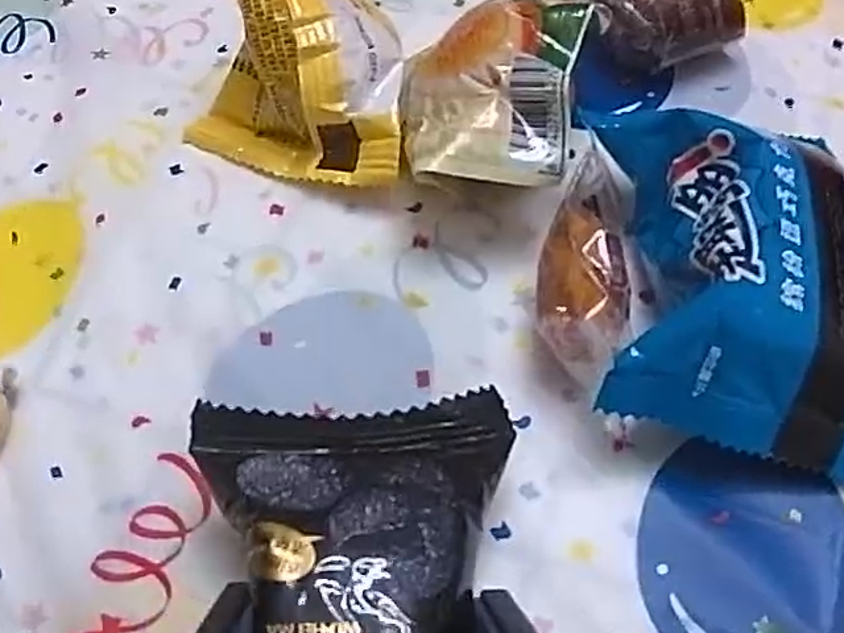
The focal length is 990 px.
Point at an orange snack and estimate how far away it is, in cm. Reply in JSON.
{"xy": [582, 281], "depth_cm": 19.2}
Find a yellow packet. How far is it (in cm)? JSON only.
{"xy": [293, 63], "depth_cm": 21.4}
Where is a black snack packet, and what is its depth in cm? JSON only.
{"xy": [354, 536], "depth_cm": 14.0}
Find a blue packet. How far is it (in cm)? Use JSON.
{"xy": [760, 300], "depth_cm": 16.5}
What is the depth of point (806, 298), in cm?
16.7
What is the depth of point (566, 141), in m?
0.20
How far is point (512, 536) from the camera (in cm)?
18.4
